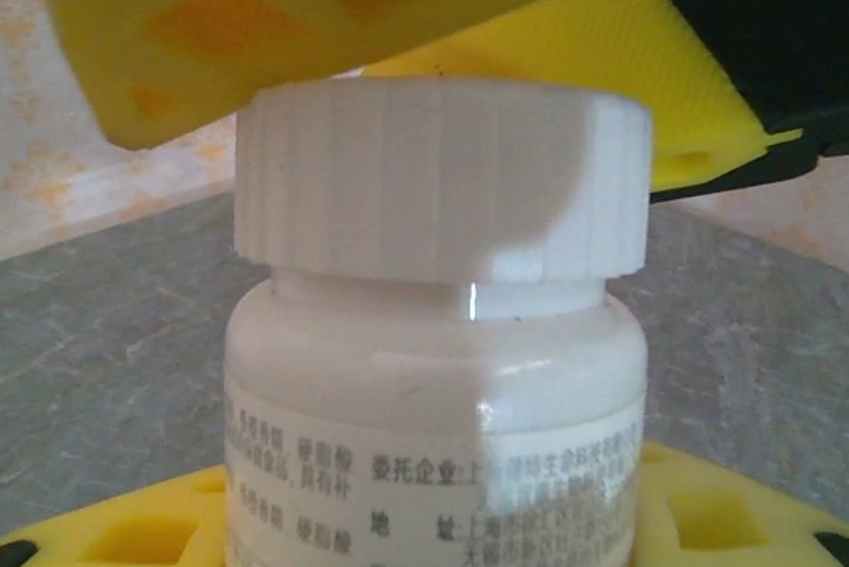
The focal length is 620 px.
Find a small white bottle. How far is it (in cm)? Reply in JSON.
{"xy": [437, 424], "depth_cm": 4.9}
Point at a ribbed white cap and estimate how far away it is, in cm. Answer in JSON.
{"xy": [445, 179], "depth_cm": 4.8}
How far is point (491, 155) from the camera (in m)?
0.05
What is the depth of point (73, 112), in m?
0.48
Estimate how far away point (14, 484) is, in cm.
28.0
